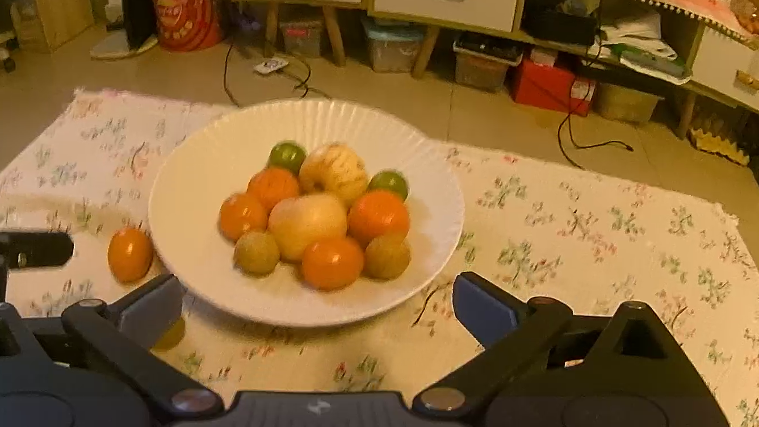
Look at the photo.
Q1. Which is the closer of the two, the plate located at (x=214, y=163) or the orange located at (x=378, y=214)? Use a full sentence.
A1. When the plate located at (x=214, y=163) and the orange located at (x=378, y=214) are compared by distance to the camera, the closer is the orange.

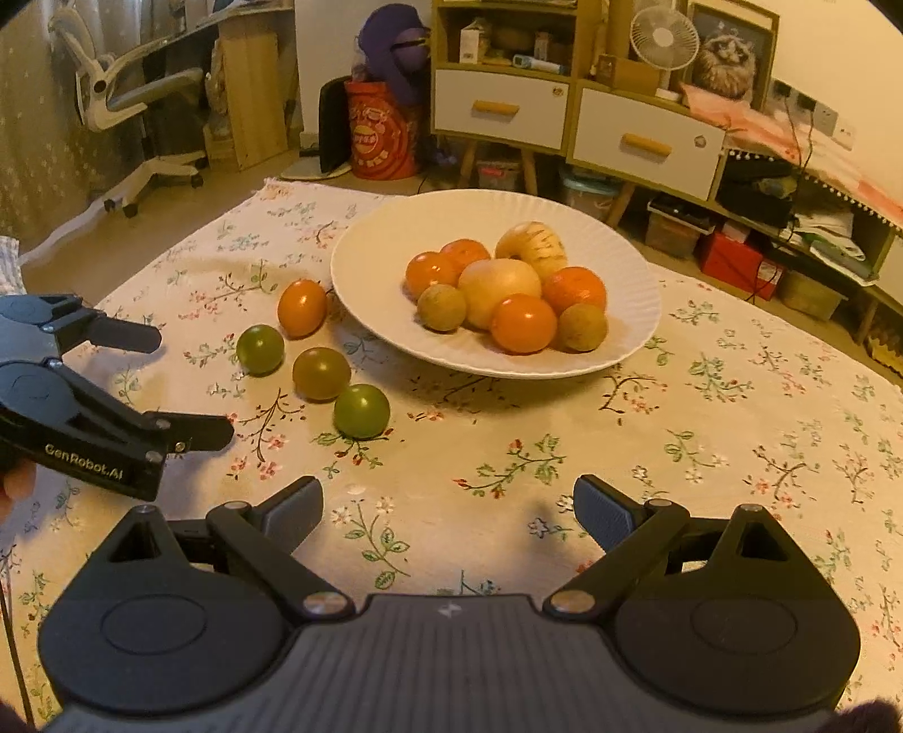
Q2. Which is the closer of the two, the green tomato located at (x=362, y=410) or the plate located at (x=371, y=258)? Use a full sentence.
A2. When the green tomato located at (x=362, y=410) and the plate located at (x=371, y=258) are compared by distance to the camera, the closer is the green tomato.

